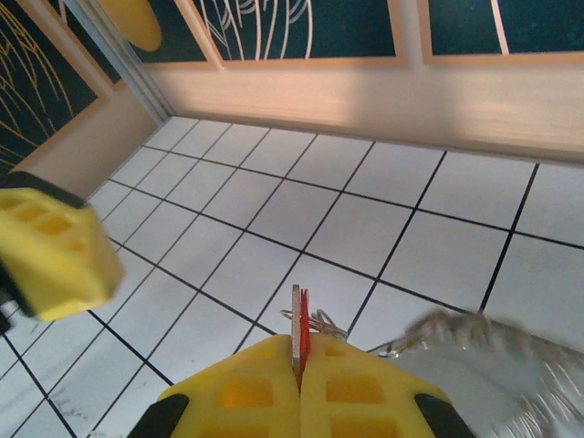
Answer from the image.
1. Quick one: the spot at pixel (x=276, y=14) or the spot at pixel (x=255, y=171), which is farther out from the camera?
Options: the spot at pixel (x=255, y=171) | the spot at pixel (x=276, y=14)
the spot at pixel (x=255, y=171)
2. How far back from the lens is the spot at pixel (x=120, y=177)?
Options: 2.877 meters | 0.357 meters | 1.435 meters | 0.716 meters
0.716 meters
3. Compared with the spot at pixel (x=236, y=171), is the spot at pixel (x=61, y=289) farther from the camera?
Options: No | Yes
No
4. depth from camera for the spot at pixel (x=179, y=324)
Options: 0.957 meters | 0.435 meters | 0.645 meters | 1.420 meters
0.435 meters
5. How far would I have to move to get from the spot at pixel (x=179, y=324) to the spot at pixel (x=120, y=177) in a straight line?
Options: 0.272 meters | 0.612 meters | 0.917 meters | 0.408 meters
0.408 meters
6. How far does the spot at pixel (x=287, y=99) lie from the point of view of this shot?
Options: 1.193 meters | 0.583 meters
0.583 meters
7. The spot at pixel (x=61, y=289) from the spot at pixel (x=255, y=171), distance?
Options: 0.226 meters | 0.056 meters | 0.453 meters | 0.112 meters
0.453 meters
